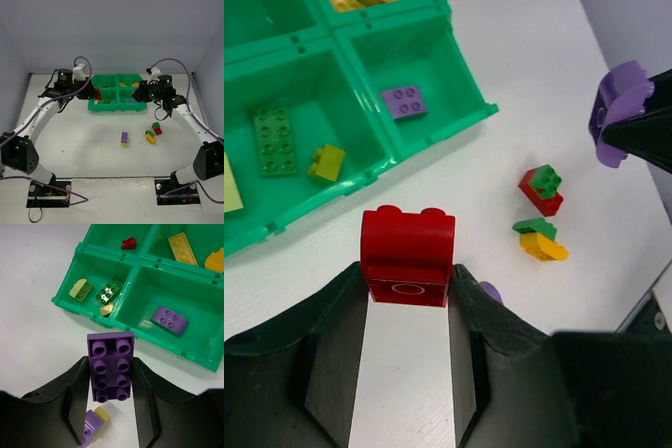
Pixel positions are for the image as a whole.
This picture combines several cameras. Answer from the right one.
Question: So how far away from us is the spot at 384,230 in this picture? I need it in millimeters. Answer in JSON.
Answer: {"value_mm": 120}

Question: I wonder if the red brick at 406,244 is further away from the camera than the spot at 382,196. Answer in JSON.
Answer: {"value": false}

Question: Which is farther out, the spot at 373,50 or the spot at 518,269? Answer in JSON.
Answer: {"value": "spot at 518,269"}

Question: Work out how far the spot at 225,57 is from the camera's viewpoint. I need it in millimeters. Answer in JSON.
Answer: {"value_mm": 249}

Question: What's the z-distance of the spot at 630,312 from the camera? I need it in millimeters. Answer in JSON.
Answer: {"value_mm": 617}

